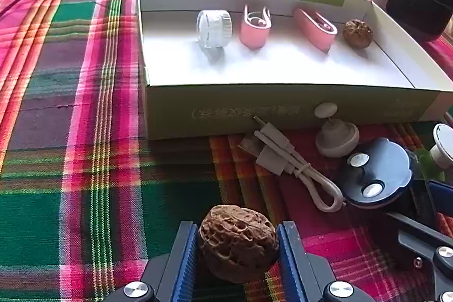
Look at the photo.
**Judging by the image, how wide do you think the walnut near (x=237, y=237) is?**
2.8cm, roughly.

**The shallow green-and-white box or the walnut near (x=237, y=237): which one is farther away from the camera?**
The shallow green-and-white box sits farther back.

